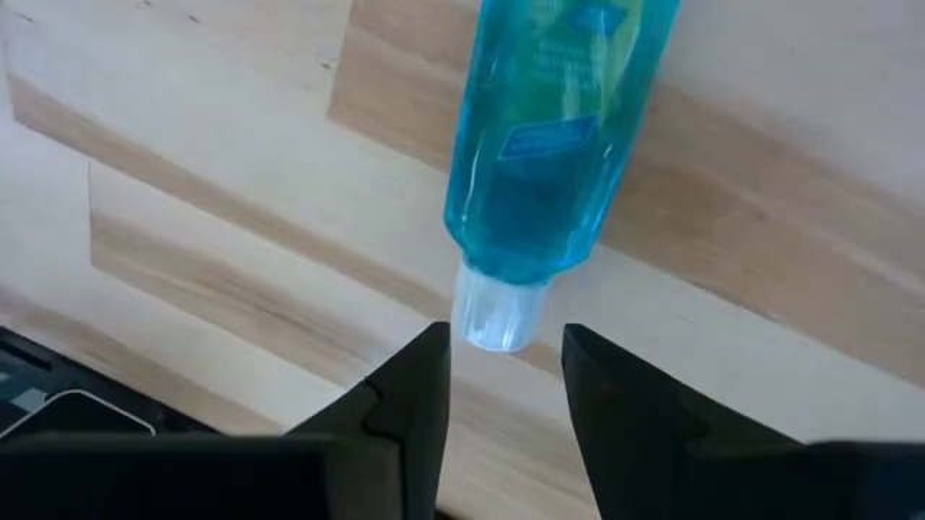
- gripper lateral delta to the translucent blue plastic bottle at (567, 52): right 0.8 centimetres
- the translucent blue plastic bottle z-depth: 8.5 centimetres
